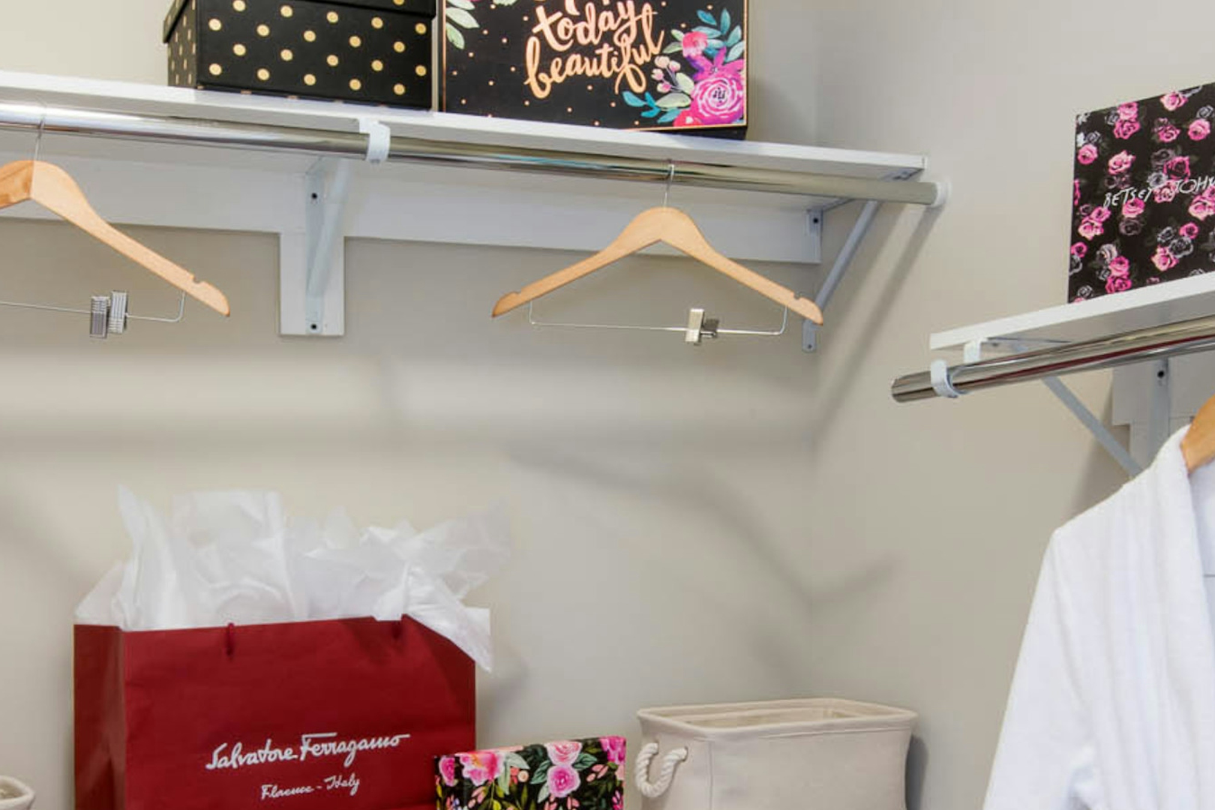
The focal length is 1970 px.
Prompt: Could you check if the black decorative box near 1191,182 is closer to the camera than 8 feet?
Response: Yep.

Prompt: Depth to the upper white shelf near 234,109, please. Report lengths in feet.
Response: 7.0 feet.

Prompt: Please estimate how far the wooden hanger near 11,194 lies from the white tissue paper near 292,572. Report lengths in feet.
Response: 1.6 feet.

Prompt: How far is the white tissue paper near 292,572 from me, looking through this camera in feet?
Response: 7.0 feet.

